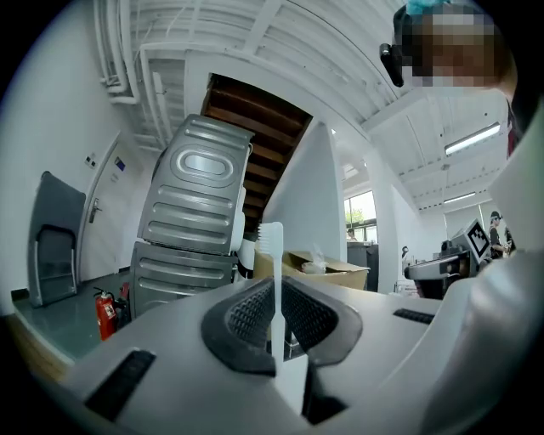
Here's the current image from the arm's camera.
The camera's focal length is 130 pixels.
1. Determine whether the spot at (254,100) or the spot at (294,273) is closer to the camera.
The spot at (294,273)
2. Tell me the distance from the viewpoint to the spot at (385,226). Report lengths in centimeters. No need to be exact.
Around 129 cm
3. I'm trying to figure out if the spot at (301,194) or the spot at (238,214) is closer to the camera. Which?
The spot at (238,214)
4. How far does the spot at (283,137) lie from the point of view of this shot (centimeters)? No need to be exact.
Around 156 cm
5. Guess how far the spot at (334,156) is from the lens. Report lengths in centimeters. No need to be exact.
Around 120 cm
